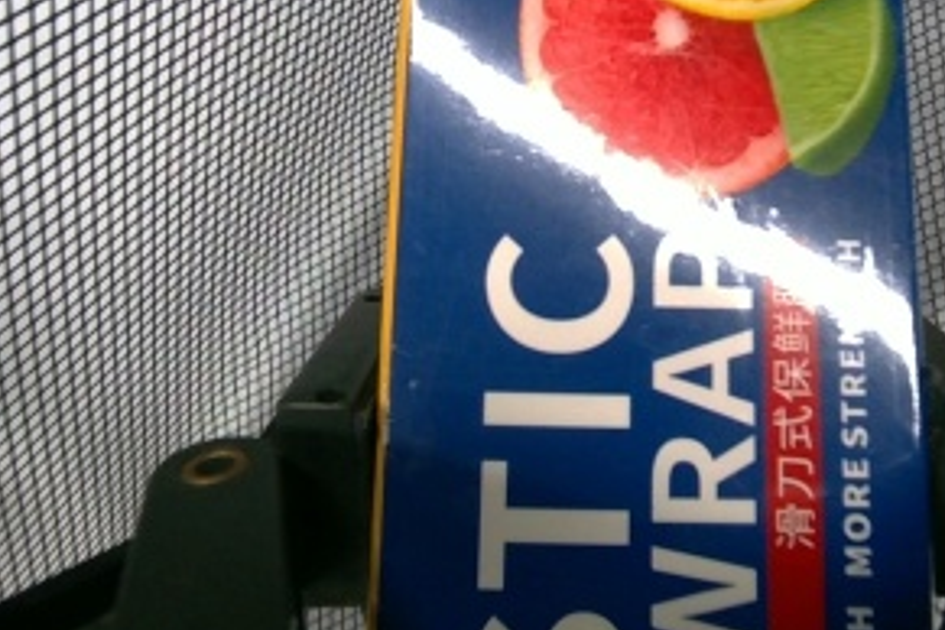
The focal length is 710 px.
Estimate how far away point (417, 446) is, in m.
0.073
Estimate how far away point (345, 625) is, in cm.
19.8
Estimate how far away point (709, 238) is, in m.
0.074
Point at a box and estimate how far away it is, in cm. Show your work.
Location: (651, 508)
Edges: (391, 276), (914, 276)
Span in pixels = 914 - 391 = 523 px
Real span ≈ 5.5 cm
Distance from the camera = focal length · real span / span in pixels = 710 · 5.5 / 523 = 7.5 cm
